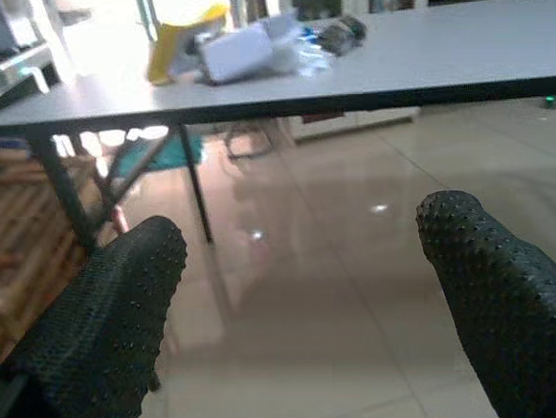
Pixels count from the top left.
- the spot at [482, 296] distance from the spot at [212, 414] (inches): 36.7
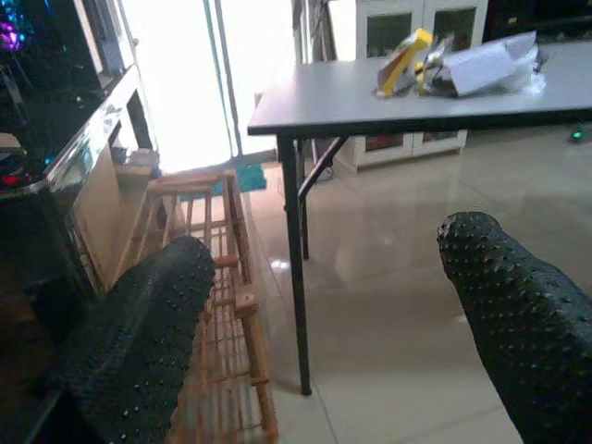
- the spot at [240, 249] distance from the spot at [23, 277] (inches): 13.9
